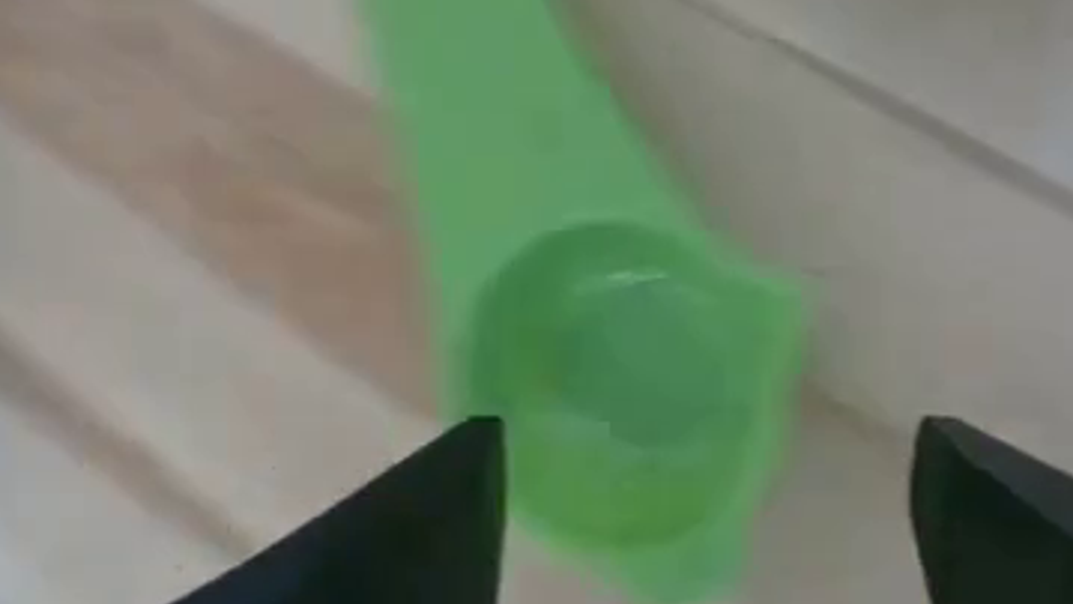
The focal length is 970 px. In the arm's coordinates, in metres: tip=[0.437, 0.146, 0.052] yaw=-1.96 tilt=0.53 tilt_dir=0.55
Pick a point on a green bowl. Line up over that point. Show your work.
Green bowl: pixel (605, 387)
Where the gripper would land: (823, 399)
Offset right in the image ≈ -0.031 m
Offset up in the image ≈ 0.002 m
Image right, in the arm's axes = (cos(yaw), sin(yaw)) = (cos(-1.96), sin(-1.96)) = (-0.379, -0.925)
Image up, in the arm's axes = (-sin(yaw), cos(yaw)) = (0.925, -0.379)
Move = offset right × image right + offset up × image up = -0.031 × (-0.379, -0.925) + 0.002 × (0.925, -0.379) = (0.014, 0.028) m
New position = tip + move = (0.437, 0.146) + (0.014, 0.028) = (0.451, 0.174) m
Distance to move = √(0.014² + 0.028²) = 0.031 m
Already lined up (within 0.02 m)? 0.031 ≥ 0.02, so no
